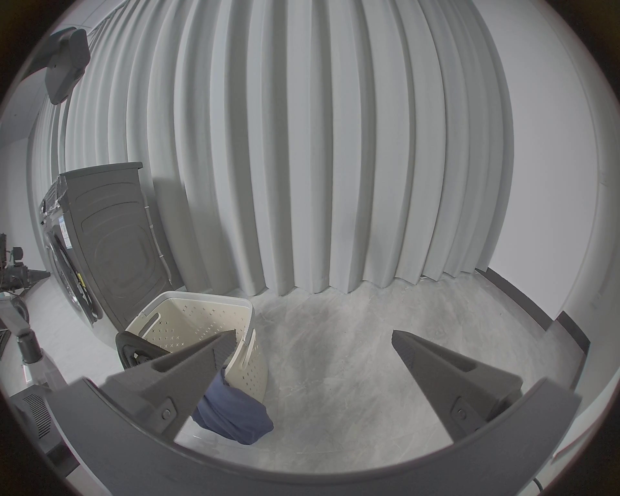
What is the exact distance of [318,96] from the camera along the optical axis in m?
0.57

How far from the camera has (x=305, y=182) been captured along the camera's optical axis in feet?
2.41

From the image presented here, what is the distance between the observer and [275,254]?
851 millimetres

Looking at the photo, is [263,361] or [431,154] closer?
[263,361]

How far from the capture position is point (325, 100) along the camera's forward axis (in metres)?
0.60

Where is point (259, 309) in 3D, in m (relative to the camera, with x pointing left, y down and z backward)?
(0.285, 0.345, -0.884)

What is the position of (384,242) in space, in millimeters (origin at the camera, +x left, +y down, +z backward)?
(-410, -29, -889)

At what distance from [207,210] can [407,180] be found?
40.14 inches

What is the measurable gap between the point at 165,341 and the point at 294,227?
2.451 feet

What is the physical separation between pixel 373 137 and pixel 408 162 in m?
0.20

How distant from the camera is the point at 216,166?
2.342 feet

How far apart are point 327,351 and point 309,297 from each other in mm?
369

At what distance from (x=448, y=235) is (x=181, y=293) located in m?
1.38

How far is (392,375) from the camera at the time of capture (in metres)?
0.51

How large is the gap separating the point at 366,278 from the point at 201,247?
3.264 feet

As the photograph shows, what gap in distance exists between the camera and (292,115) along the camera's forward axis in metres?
0.64

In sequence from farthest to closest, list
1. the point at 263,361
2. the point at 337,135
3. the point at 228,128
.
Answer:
the point at 337,135 → the point at 228,128 → the point at 263,361

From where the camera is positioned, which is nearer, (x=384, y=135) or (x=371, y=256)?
(x=384, y=135)

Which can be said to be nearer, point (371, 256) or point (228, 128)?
point (228, 128)

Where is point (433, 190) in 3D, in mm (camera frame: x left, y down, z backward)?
(-657, -307, -746)

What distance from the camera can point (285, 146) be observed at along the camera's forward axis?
0.70 metres

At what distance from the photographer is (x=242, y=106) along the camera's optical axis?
591mm

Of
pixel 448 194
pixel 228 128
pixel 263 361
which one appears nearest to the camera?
pixel 263 361
